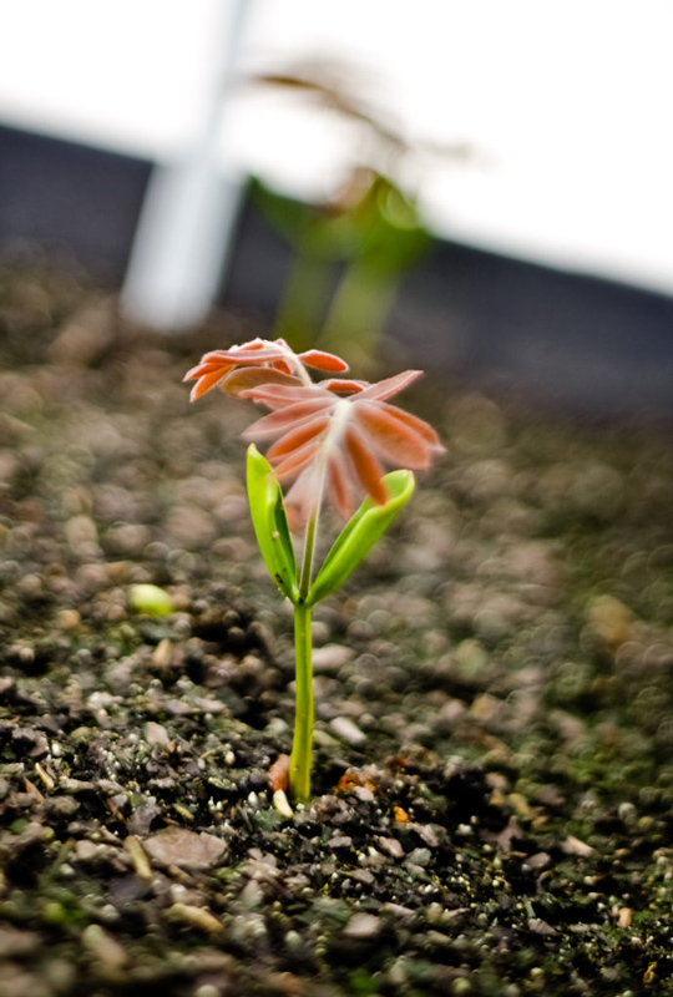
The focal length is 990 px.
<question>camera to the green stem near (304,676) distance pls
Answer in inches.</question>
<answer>about 6.3 in</answer>
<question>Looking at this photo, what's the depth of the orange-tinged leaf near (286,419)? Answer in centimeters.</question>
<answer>about 13.8 cm</answer>
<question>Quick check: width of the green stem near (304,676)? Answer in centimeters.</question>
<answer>about 0.3 cm</answer>
